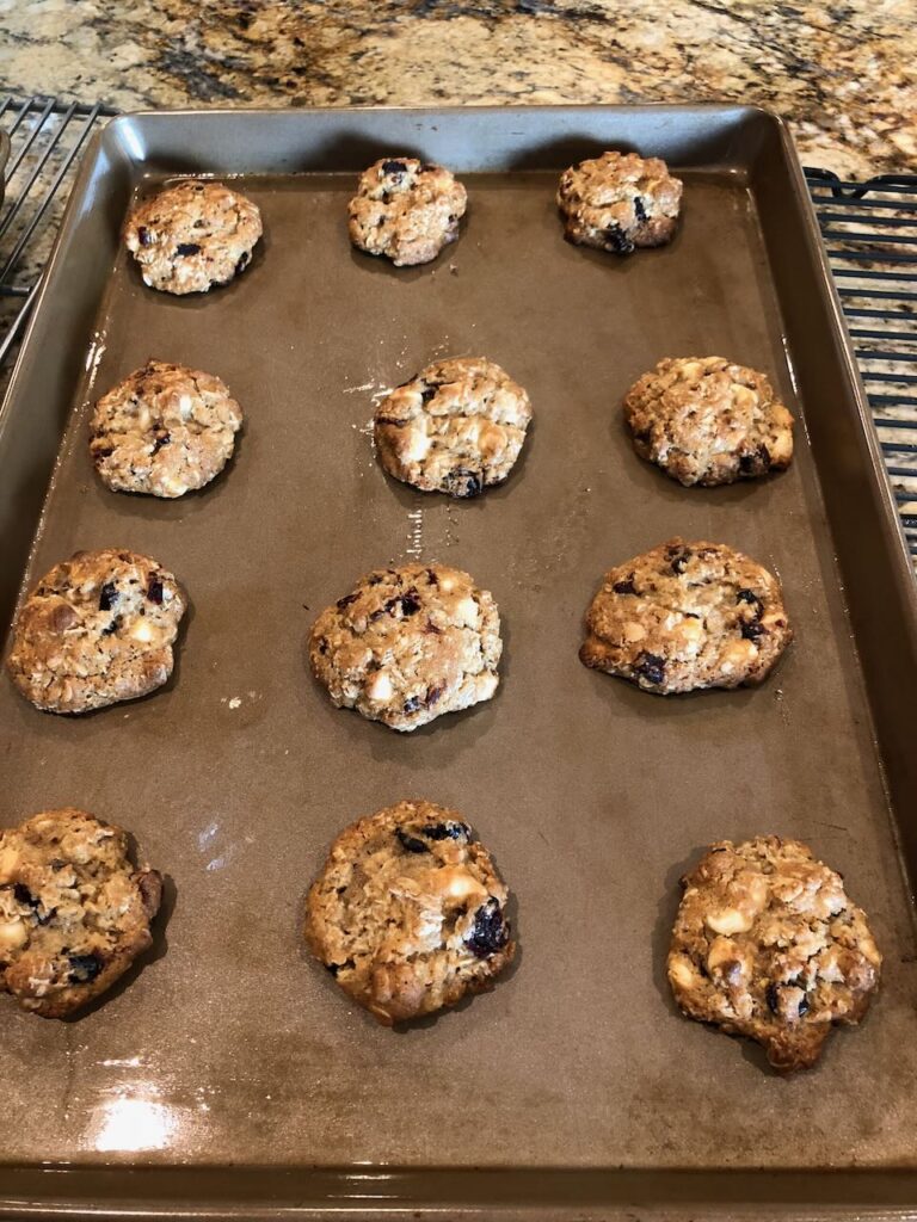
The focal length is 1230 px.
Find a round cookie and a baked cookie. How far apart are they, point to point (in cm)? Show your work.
Round cookie: pixel (410, 912), depth ≈ 37.4 cm
Baked cookie: pixel (771, 949), depth ≈ 36.9 cm
Gap in the image plane ≈ 10.9 cm
Depth gap = 37.4 − 36.9 = 0.5 cm
Straight-line distance = √(gap in the image plane² + depth gap²) = √(10.9² + 0.5²) = 10.9 cm
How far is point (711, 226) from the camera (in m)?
0.53
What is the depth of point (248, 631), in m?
0.44
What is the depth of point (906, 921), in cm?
38.3
